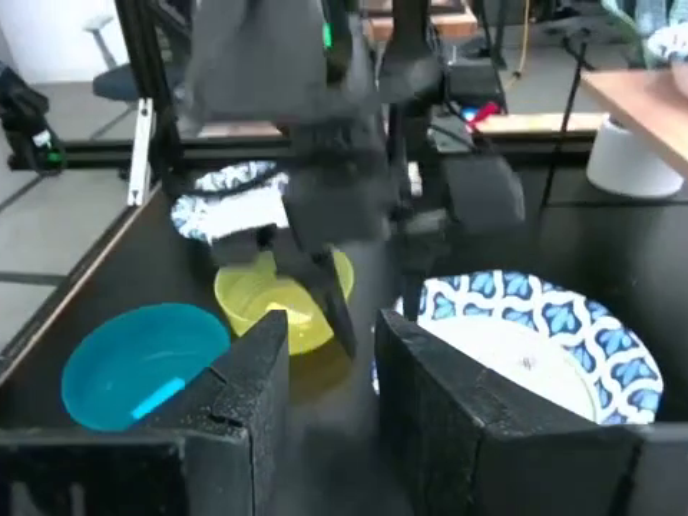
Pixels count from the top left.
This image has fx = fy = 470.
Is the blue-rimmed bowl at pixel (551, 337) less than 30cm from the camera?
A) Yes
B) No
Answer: B
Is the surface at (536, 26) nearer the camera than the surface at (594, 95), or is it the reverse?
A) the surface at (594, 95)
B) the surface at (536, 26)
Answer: A
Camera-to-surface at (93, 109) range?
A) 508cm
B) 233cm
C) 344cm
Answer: C
